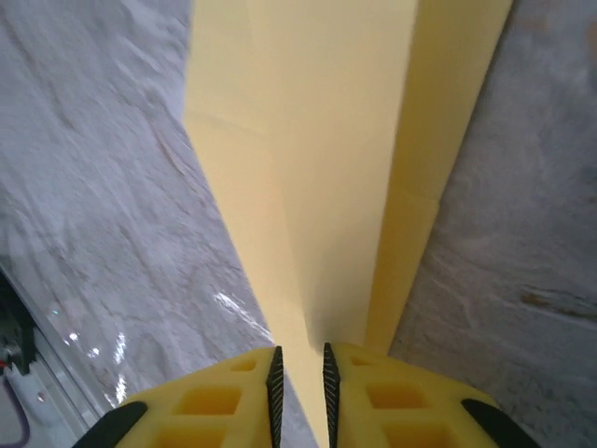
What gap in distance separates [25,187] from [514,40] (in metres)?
0.300

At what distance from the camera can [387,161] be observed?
85mm

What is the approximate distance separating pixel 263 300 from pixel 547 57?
98 mm

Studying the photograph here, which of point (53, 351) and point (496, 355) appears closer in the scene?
point (496, 355)

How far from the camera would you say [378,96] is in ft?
0.273

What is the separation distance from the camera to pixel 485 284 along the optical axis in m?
0.078

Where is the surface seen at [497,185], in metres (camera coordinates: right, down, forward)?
(0.040, -0.008, 0.073)

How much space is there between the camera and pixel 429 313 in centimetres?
8.7

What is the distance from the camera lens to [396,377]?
71 mm

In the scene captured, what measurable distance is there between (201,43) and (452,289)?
106mm

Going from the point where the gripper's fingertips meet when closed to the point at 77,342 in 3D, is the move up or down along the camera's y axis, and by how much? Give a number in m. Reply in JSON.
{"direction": "down", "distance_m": 0.046}

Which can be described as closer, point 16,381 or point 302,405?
point 302,405

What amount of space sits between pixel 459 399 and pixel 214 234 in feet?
0.314

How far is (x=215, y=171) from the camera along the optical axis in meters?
0.125

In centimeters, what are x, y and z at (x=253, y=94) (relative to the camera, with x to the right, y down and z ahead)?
(-1.4, -3.8, 10.8)

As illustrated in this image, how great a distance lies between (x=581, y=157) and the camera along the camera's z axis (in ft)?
0.210

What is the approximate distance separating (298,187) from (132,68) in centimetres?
9.4

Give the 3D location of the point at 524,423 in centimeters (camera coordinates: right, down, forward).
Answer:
(4.9, 4.3, 7.8)

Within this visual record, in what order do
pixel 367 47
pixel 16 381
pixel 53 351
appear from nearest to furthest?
pixel 367 47, pixel 53 351, pixel 16 381

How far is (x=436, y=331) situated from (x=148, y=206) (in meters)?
0.125

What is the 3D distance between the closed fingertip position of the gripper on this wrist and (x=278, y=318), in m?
0.028

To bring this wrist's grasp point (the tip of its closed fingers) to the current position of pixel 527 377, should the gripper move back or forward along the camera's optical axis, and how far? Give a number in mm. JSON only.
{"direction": "back", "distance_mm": 17}

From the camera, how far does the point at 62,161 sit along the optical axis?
0.205 meters

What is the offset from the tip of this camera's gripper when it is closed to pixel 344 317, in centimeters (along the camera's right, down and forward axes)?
(1.1, -0.9, 0.8)

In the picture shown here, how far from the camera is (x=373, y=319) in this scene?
9.6 cm

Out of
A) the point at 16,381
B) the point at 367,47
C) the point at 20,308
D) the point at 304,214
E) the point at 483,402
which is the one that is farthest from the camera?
the point at 16,381

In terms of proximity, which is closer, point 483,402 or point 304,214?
point 483,402
